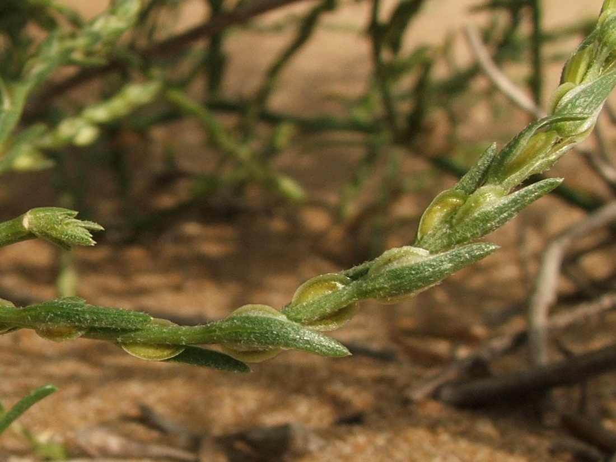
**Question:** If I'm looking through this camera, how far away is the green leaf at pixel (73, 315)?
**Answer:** 6.0 centimeters

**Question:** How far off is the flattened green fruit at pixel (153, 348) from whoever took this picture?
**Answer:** 6.2 centimeters

